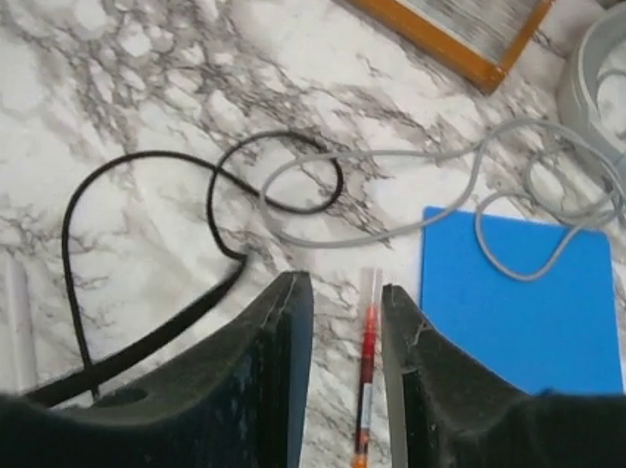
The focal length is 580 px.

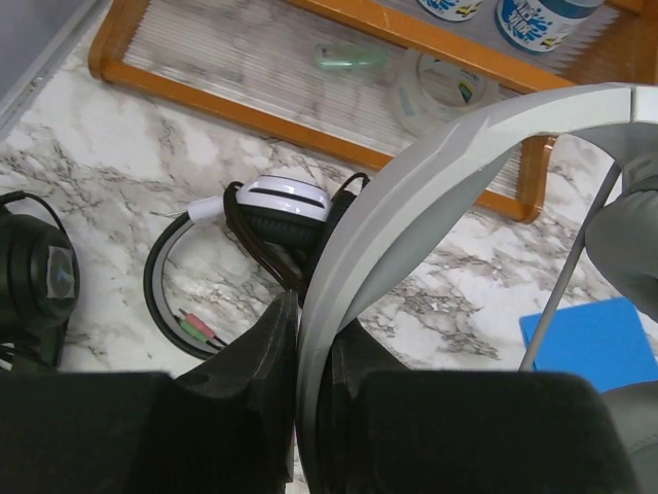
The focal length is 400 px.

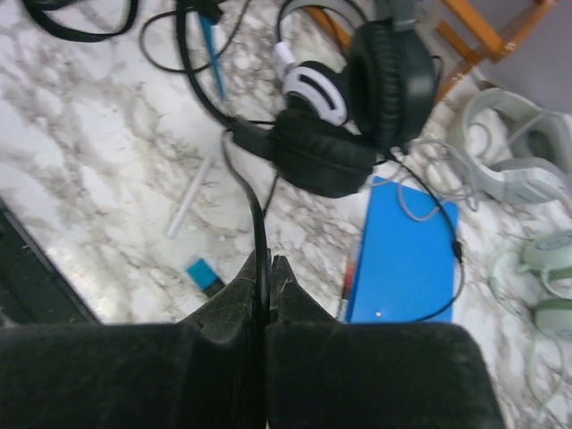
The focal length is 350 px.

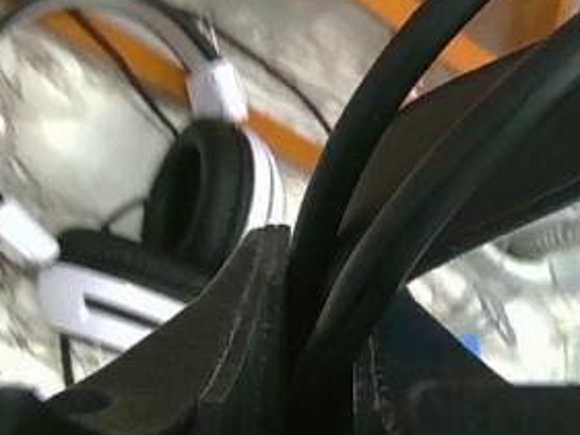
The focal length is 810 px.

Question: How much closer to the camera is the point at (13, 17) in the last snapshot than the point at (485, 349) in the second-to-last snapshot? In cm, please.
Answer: 14.1 centimetres

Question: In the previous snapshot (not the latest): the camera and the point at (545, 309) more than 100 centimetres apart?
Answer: no

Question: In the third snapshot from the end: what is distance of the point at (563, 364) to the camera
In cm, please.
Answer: 44.7 centimetres

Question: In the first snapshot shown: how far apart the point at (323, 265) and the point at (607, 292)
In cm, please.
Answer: 23.0 centimetres

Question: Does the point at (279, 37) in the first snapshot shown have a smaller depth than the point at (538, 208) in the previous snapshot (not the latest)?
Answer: yes

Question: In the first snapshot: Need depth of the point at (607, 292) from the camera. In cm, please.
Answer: 44.6 centimetres

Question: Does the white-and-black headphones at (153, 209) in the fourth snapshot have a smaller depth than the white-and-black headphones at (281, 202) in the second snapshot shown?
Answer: no

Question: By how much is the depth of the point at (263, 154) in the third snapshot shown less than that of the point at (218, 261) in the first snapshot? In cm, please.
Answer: 13.0 centimetres

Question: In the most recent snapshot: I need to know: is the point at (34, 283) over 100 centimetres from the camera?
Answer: no

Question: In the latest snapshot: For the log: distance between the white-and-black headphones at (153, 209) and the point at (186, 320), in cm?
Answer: 37.9 centimetres

